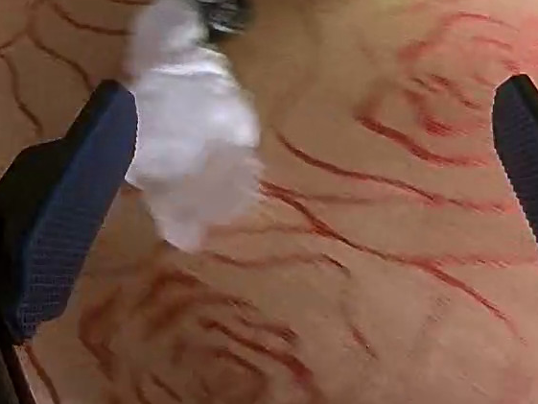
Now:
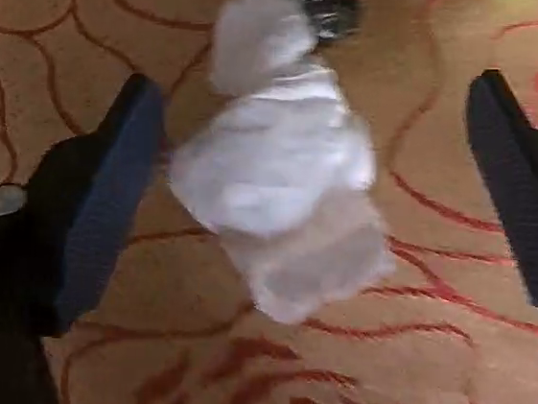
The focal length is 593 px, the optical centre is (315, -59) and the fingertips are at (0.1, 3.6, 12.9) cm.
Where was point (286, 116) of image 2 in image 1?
[178, 86]
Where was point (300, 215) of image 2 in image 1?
[192, 164]
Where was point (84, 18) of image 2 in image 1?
[39, 34]
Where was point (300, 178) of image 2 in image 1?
[189, 133]
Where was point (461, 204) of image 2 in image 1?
[335, 158]
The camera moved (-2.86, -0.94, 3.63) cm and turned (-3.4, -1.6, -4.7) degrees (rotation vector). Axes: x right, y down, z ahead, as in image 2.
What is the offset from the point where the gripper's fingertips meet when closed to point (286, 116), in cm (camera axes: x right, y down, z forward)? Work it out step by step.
In image 1: (178, 86)
Lens distortion: small
Without the rotation = (178, 86) rotated by (3.4, 1.6, 4.7) degrees = (187, 38)
Parallax in x = 187 - 286 = -99 px
Pixels from centre = 187 - 315 = -128 px
Depth = (focal length × move right - pixels from centre × move ahead) / parallax = (593 × (-2.86) - (-128) × 3.63) / (-99) = (-1695.98 - (-464.64)) / (-99) = -1231.34 / (-99) = 12.4 cm
Right of the camera = (x - centre x) × depth / focal length = (286 - 315) × 12.4 / 593 = -0.6 cm
Down from the camera = (y - centre y) × depth / focal length = (116 - (-59)) × 12.4 / 593 = 3.7 cm
Offset = (right, down, depth) - fingertips = (-0.6, 3.7, 12.4) - (0.1, 3.6, 12.9) = (-0.7, 0.1, -0.5) cm
Between the fingers? yes
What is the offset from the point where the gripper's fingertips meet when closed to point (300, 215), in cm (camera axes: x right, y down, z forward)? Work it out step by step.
In image 1: (192, 164)
Lens distortion: too large to triangulate
Depth by eye ≈ 11.0 cm
Right of the camera ≈ -0.3 cm
Down from the camera ≈ 5.5 cm
Offset = (right, down, depth) - fingertips = (-0.3, 5.5, 11.0) - (0.1, 3.6, 12.9) = (-0.4, 1.9, -1.9) cm
Between the fingers? maybe
